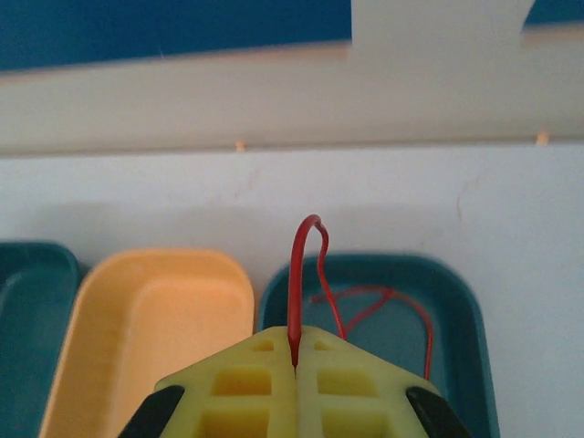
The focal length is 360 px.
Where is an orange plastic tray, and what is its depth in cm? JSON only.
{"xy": [155, 310], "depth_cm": 36.2}
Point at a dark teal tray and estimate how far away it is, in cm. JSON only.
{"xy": [392, 333], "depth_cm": 31.5}
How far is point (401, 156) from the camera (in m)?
0.383
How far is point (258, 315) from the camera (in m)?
0.280
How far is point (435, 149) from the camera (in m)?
0.379
